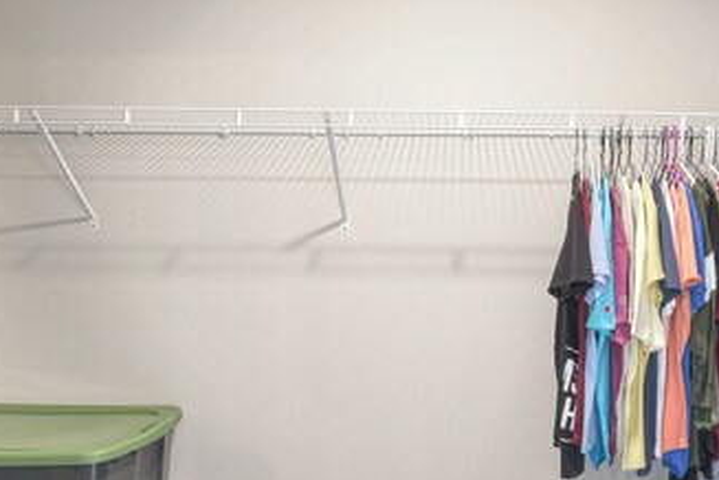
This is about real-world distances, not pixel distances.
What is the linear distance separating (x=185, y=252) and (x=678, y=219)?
1583mm

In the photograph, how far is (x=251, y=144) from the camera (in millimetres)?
2221

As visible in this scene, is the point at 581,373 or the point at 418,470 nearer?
the point at 581,373

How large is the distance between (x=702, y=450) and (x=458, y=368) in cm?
80

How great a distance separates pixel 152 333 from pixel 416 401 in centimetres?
93

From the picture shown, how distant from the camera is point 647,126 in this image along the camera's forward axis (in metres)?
2.01

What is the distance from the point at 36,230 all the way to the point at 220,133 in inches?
30.4

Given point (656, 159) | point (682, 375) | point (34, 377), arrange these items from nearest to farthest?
point (682, 375) < point (656, 159) < point (34, 377)

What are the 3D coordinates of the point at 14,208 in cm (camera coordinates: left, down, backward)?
(116, -10, -234)

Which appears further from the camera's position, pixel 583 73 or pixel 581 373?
pixel 583 73

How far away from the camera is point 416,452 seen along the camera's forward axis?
6.88 feet

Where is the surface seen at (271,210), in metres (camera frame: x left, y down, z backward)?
(0.28, -0.10, -2.21)

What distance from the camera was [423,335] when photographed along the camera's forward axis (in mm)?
2113

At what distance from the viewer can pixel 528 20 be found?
2110 millimetres

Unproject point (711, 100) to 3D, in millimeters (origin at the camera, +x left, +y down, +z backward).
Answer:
(-1193, -473, -2000)

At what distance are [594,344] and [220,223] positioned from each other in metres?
1.30

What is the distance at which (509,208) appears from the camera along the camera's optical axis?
2090 mm

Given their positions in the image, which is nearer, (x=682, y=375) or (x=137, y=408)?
(x=682, y=375)

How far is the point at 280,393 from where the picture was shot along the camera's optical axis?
85.6 inches

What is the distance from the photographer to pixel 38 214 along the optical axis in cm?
232

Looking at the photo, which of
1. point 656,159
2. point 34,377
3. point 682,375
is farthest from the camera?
point 34,377

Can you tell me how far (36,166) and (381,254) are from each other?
4.01 ft

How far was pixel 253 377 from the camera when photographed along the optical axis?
2.19 m
